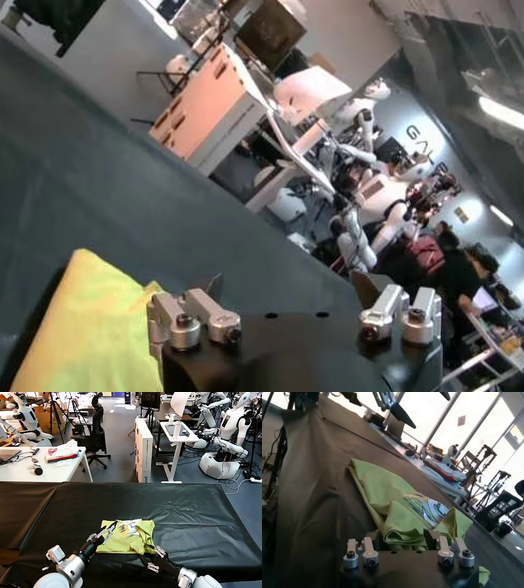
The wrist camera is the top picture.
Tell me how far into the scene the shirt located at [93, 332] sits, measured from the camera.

Roughly 26.9 cm.

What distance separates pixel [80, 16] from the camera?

Roughly 171.1 cm.

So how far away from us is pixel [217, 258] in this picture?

Roughly 52.4 cm.

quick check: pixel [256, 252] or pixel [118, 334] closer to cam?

Pixel [118, 334].

